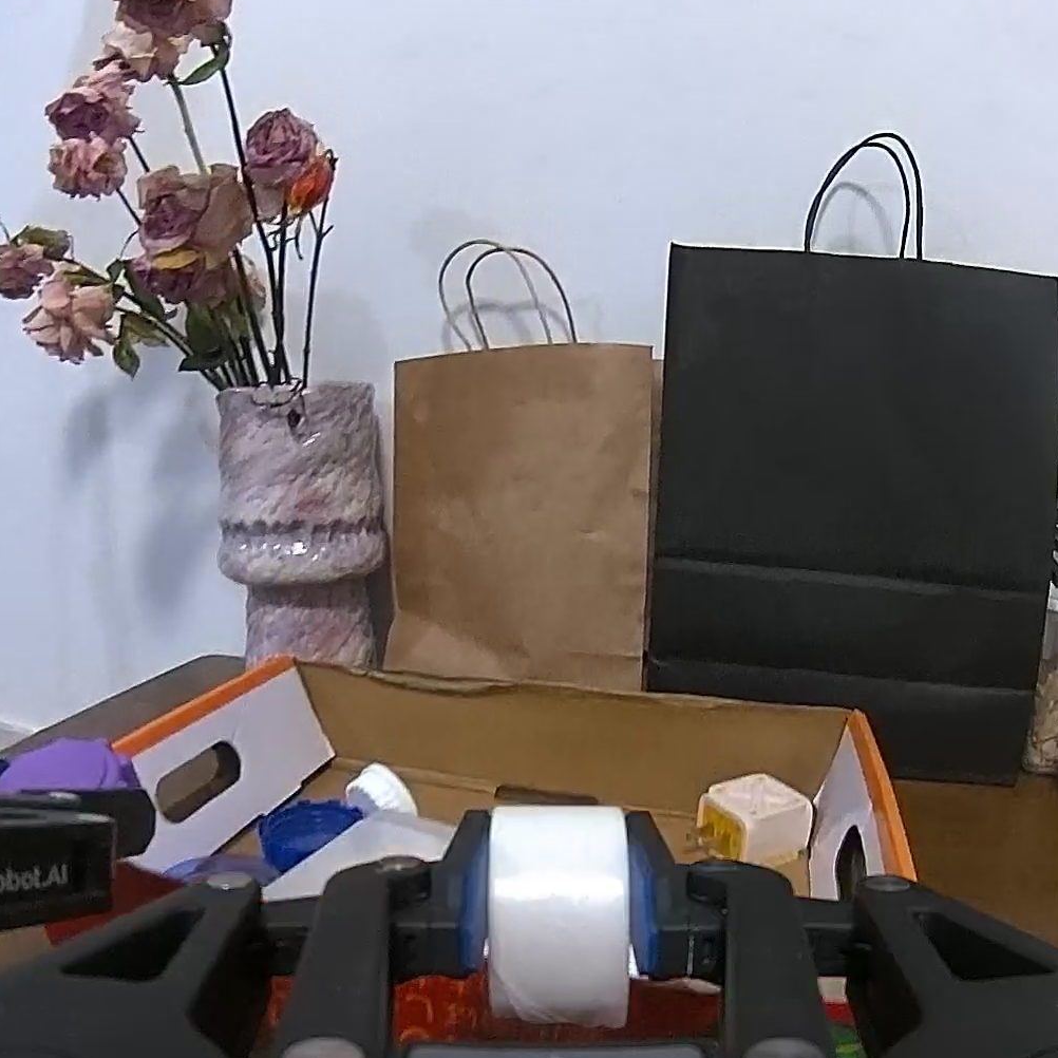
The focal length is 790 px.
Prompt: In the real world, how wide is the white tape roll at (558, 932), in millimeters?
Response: 19 millimeters

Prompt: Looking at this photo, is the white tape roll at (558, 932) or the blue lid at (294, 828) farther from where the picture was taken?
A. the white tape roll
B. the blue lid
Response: B

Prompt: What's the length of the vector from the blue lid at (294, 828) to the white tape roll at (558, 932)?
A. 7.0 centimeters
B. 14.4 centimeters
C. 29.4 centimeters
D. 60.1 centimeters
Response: C

